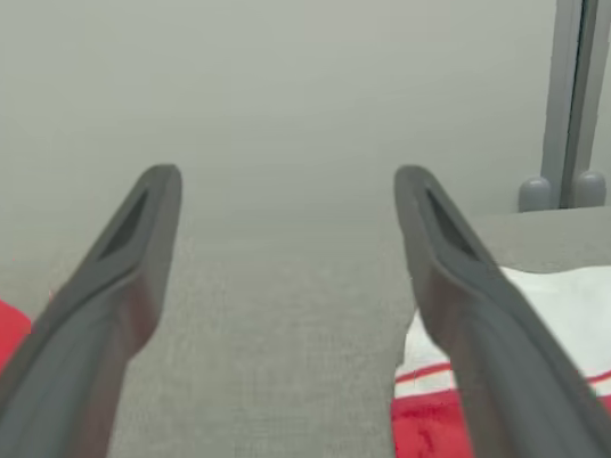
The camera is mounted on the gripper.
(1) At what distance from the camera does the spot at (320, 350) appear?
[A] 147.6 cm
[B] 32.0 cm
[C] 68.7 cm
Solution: B
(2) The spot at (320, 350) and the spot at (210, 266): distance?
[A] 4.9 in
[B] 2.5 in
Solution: A
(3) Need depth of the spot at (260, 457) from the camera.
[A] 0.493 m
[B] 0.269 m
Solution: B
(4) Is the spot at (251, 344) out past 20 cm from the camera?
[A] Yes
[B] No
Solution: A
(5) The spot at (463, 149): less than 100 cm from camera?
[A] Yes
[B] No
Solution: A
